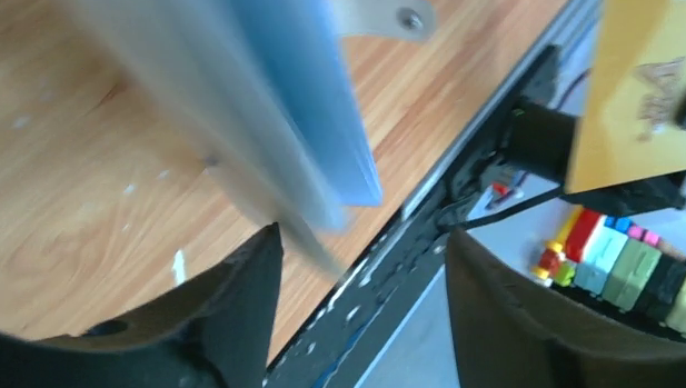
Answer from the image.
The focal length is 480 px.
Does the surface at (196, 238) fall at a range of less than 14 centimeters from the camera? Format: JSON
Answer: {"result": false}
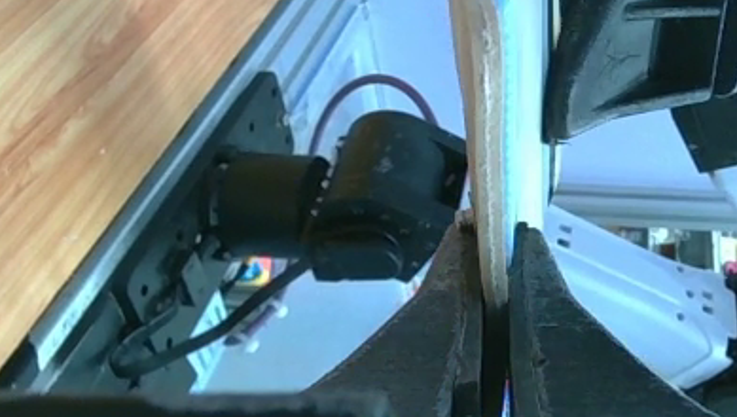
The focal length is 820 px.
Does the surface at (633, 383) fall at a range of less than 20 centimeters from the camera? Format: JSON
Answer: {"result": true}
